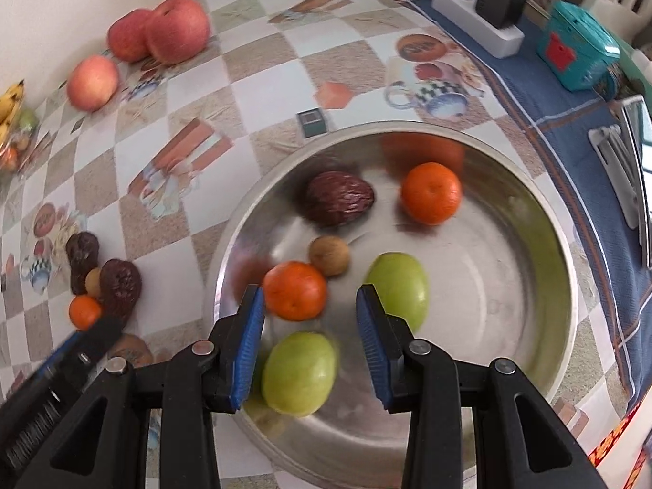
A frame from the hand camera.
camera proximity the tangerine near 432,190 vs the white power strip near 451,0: tangerine
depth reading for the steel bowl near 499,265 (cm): 17
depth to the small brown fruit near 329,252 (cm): 17
